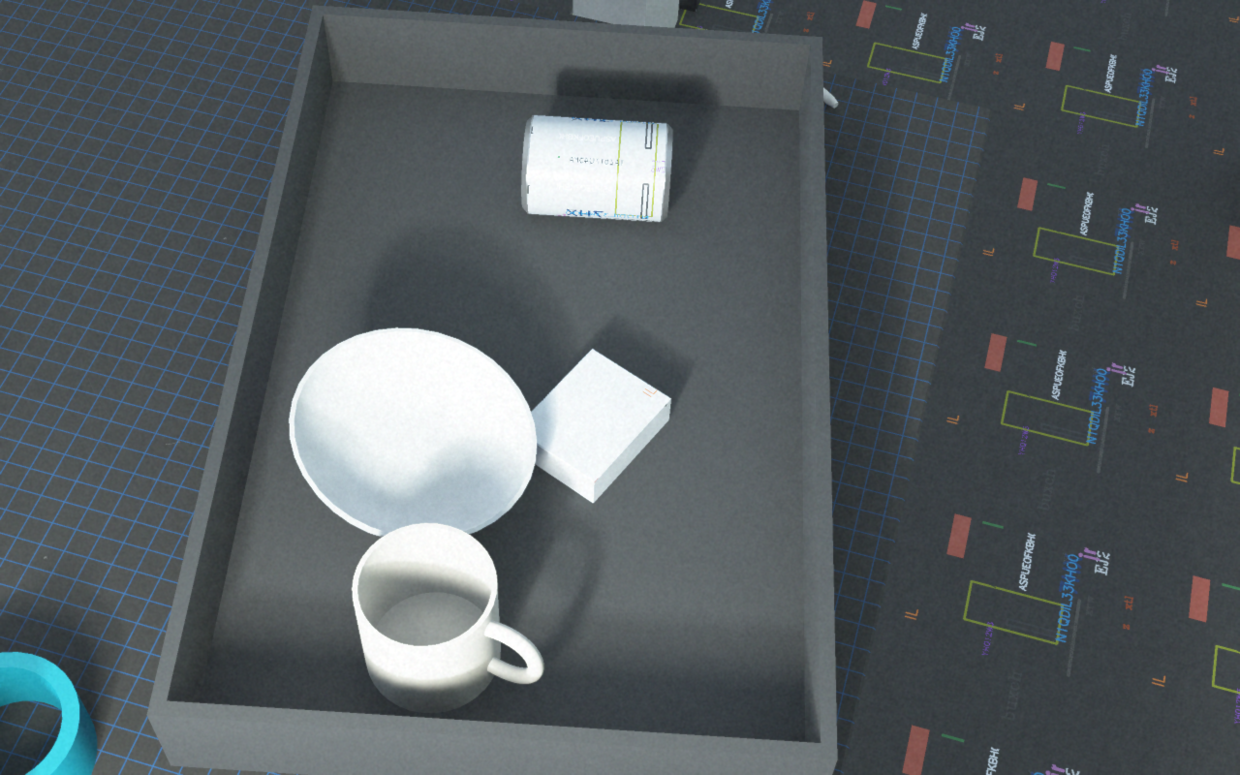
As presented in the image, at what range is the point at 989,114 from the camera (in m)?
1.379

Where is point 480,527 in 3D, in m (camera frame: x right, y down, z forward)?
(-0.089, 0.089, 1.070)

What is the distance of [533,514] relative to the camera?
1.142 metres

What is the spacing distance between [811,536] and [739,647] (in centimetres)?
8.6

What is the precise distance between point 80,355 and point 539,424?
0.341 m

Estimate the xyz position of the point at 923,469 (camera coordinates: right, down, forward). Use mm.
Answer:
(411, 111, 2276)

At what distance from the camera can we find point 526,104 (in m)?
1.364

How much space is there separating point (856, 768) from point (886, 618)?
210 millimetres

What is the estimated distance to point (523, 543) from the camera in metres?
1.129

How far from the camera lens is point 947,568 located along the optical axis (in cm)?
218.9

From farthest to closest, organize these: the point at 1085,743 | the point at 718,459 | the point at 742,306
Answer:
1. the point at 1085,743
2. the point at 742,306
3. the point at 718,459

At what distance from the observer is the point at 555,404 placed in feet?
3.809

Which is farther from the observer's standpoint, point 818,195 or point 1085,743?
point 1085,743

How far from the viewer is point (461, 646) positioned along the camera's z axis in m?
0.996

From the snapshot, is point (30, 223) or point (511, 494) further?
point (30, 223)

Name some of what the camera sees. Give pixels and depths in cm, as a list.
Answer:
- bowl (412, 432): 113.5 cm
- box (596, 424): 115.2 cm

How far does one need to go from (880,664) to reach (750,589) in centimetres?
104.2

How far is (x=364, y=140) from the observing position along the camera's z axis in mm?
1335
